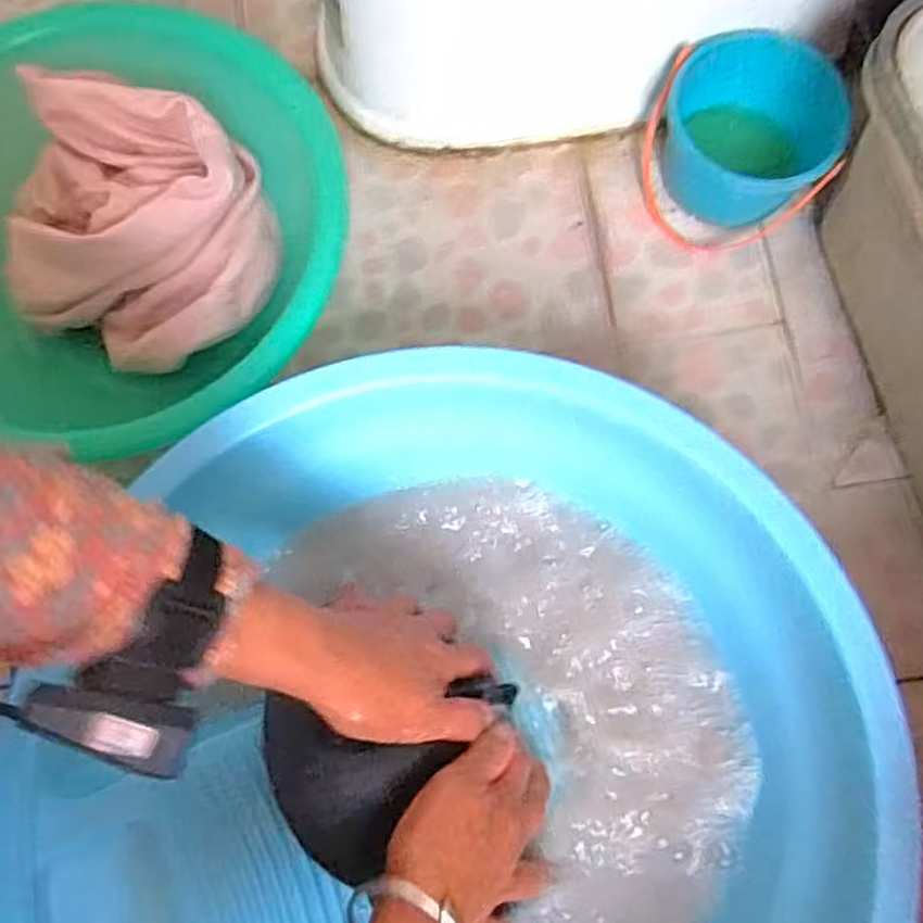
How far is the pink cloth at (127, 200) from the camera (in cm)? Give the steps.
Opposite edges: (142, 86), (142, 373)
Actual size ≈ 22.0 cm
Size in the image = 373 - 86 = 287 px
Focal length ≈ 770 px
Depth = focal length * actual size / size in the image = 770 * 22.0 / 287 = 59.0 cm
